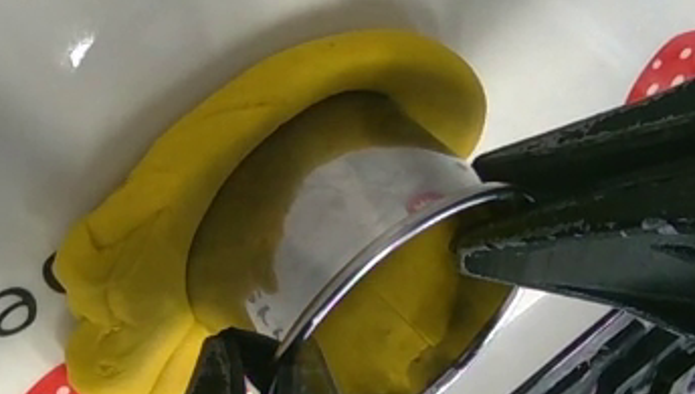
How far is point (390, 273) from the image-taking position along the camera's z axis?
16.1 centimetres

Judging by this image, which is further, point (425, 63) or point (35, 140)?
point (425, 63)

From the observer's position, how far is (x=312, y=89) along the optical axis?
0.457 ft

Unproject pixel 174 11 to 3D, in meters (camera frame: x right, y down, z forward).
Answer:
(-0.024, -0.025, 0.120)

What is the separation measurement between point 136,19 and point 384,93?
51 mm

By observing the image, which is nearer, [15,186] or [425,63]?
[15,186]

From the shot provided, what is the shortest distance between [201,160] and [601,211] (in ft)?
0.199

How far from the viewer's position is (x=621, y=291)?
15.3 cm

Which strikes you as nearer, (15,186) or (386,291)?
(15,186)

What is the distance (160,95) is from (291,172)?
25mm

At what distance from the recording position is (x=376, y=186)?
0.138 meters

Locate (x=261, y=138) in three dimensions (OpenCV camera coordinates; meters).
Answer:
(-0.014, -0.009, 0.140)

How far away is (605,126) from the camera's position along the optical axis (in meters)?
0.138

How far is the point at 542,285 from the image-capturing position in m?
0.157

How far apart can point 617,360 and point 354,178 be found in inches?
10.64

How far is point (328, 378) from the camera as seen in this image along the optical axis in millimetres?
118

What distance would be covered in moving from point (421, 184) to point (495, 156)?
0.064 ft

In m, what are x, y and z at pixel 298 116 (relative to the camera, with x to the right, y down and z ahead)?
(-0.008, -0.013, 0.144)

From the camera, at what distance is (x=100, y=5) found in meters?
0.111

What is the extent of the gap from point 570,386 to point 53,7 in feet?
0.990

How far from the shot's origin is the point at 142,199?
0.129 meters
